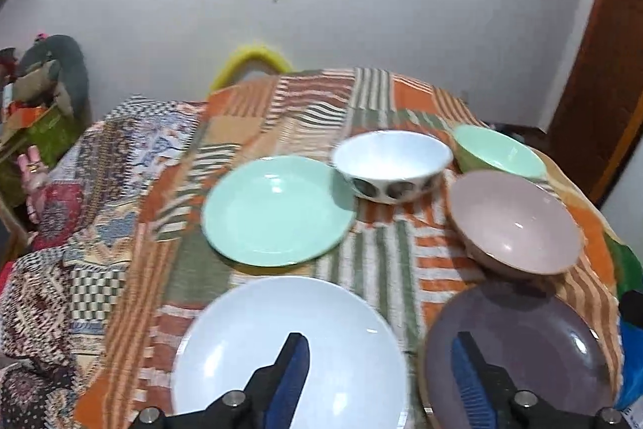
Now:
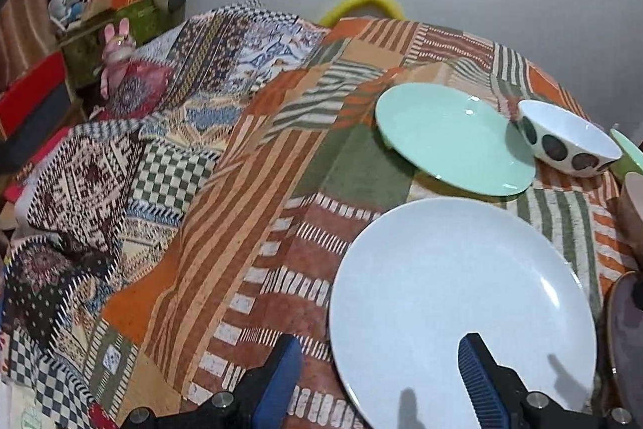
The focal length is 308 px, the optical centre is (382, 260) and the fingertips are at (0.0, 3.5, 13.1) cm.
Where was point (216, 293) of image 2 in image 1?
[126, 390]
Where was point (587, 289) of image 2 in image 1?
[399, 326]
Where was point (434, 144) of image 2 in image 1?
[255, 226]
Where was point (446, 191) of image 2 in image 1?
[261, 270]
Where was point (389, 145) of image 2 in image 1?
[211, 245]
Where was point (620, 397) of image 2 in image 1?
out of view
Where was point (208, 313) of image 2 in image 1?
[124, 406]
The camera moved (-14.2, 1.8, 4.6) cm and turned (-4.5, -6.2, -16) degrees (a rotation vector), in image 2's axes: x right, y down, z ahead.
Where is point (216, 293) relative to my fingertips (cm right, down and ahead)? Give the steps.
In image 1: (126, 390)
Lens distortion: too large to triangulate
Depth by eye ≈ 20.2 cm
Right of the camera ≈ -12.2 cm
Down from the camera ≈ 2.4 cm
Offset = (right, down, depth) - fingertips = (-12.2, 2.4, 20.2) - (0.0, 3.5, 13.1) = (-12.2, -1.1, 7.1) cm
Is that point where the fingertips would close? no
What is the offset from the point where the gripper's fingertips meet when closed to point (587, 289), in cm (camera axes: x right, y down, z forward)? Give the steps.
In image 1: (399, 326)
Lens distortion: too large to triangulate
Depth by eye ≈ 21.8 cm
Right of the camera ≈ 17.4 cm
Down from the camera ≈ 2.5 cm
Offset = (right, down, depth) - fingertips = (17.4, 2.5, 21.8) - (0.0, 3.5, 13.1) = (17.4, -1.0, 8.7) cm
Is that point where the fingertips would close? no
